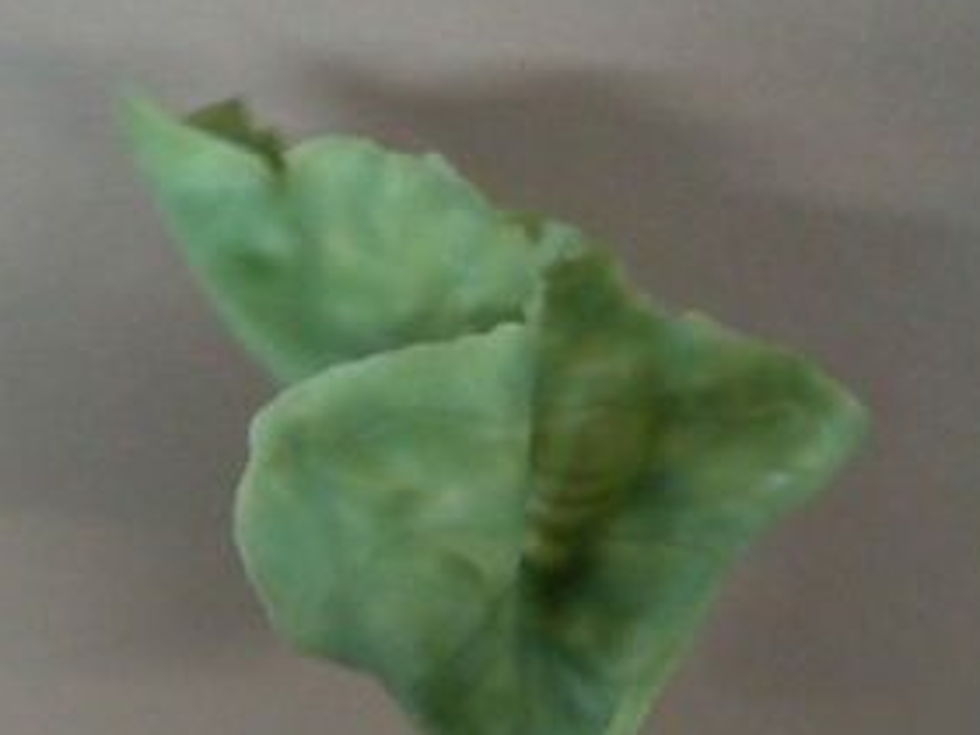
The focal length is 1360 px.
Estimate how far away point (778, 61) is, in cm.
22.2
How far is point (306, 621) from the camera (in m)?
0.144
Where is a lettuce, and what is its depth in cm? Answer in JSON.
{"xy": [516, 467], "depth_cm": 14.9}
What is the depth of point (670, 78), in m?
0.222
